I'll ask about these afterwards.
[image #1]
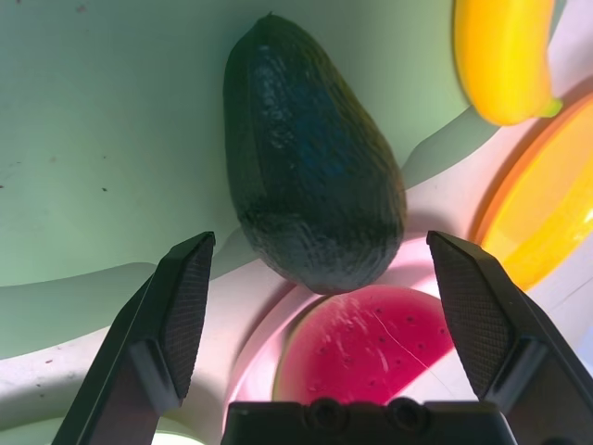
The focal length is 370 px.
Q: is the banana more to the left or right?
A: Right.
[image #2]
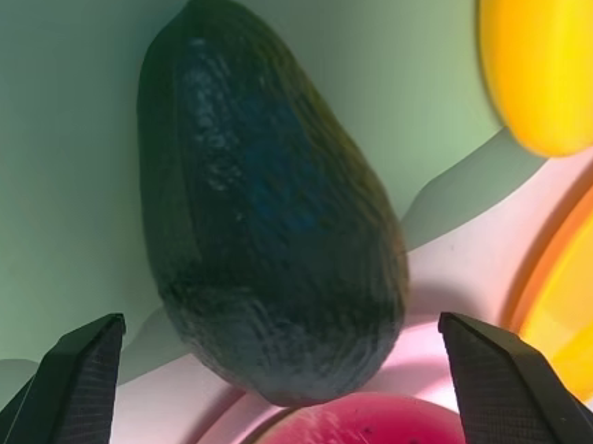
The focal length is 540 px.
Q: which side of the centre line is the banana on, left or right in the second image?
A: Right.
